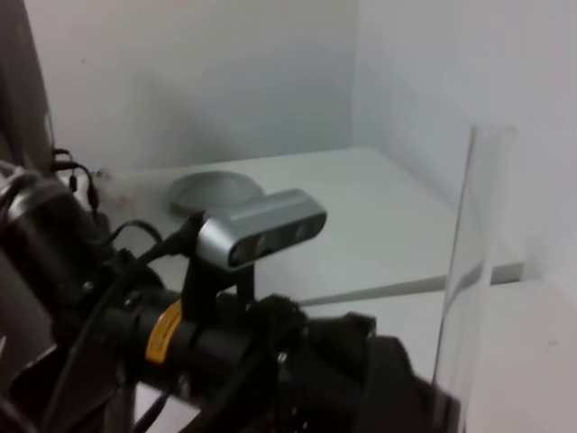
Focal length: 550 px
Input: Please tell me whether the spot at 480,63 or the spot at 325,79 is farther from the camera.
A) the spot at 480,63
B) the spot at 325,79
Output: B)
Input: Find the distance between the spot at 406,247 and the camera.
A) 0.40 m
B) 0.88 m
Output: B)
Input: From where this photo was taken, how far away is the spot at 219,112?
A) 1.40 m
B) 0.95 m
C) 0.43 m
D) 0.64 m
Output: A)
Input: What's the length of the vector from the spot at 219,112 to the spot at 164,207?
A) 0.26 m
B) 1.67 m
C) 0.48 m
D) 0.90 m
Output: C)
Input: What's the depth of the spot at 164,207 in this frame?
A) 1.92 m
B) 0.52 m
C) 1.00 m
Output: C)
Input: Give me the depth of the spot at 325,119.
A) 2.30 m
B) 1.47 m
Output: B)
